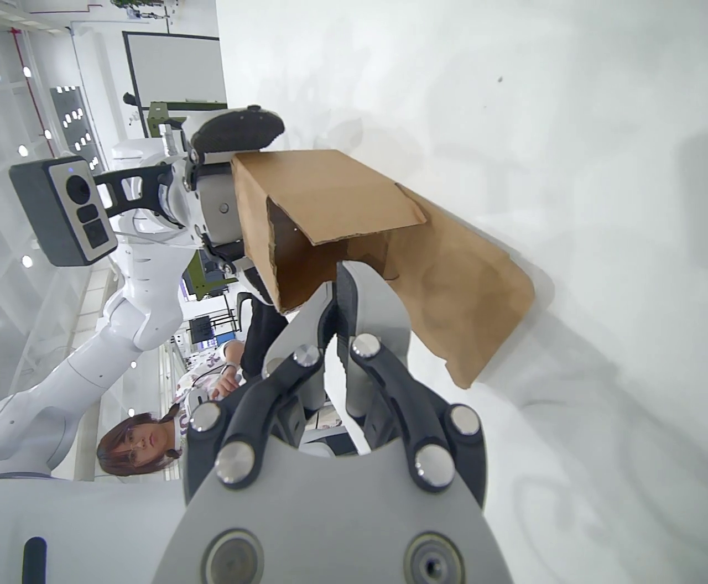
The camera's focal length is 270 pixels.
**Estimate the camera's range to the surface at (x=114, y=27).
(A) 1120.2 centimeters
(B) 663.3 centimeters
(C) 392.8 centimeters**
C

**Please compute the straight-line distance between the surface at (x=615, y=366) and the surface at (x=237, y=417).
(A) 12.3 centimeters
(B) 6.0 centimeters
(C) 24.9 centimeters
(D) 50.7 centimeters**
A

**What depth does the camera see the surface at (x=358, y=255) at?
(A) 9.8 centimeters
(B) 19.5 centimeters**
B

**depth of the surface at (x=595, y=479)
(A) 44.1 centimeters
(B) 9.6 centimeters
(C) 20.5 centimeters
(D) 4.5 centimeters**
B

